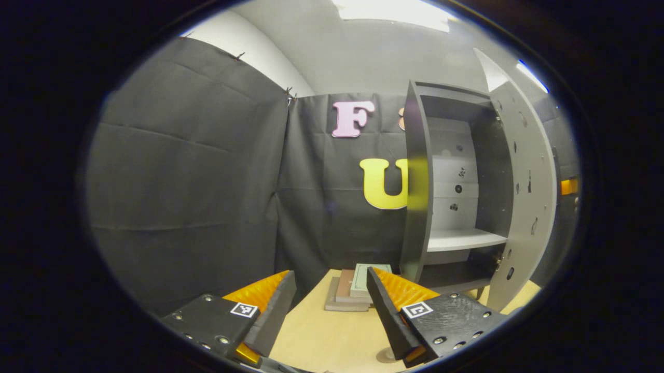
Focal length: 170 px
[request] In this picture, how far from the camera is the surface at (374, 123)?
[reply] 0.999 meters.
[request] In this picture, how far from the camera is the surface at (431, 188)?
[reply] 0.416 meters.
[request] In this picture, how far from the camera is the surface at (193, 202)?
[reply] 0.512 meters.
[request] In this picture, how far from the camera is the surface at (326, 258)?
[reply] 0.954 meters.
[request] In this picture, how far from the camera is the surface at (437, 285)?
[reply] 0.442 meters.
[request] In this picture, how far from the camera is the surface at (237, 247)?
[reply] 0.694 meters.
